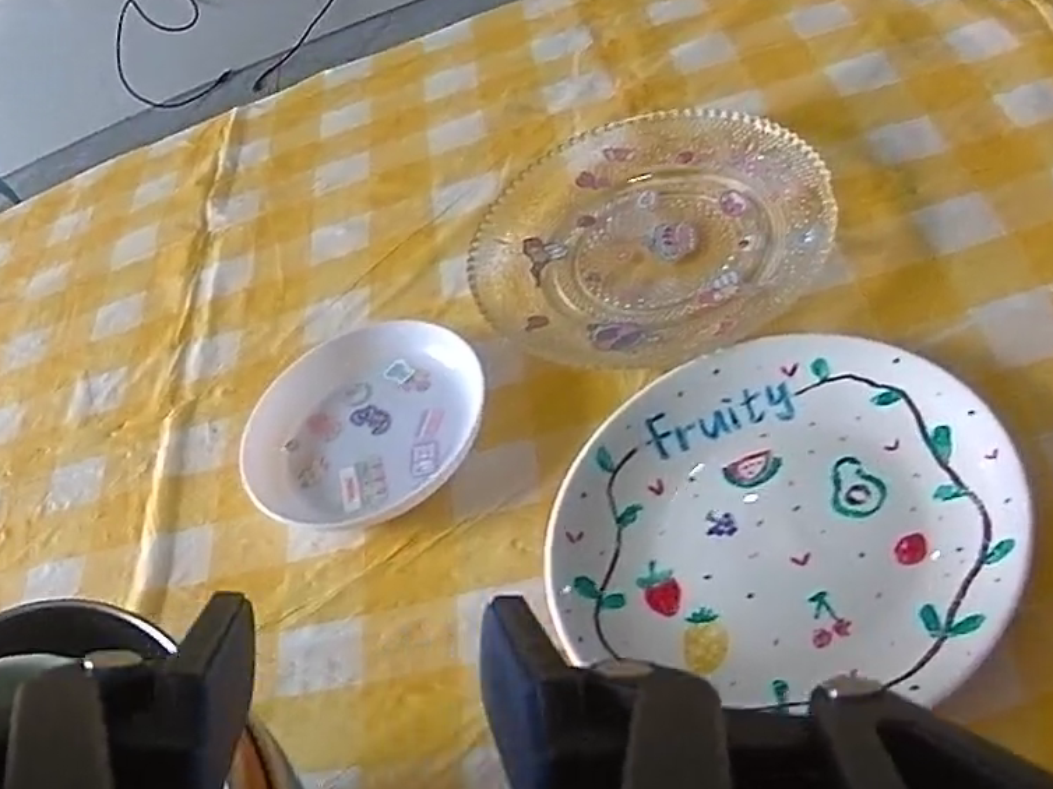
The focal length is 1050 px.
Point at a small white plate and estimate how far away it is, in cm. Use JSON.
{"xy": [374, 415], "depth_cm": 38.5}
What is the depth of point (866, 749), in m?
0.07
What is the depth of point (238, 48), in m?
1.59
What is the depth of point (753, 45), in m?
0.45
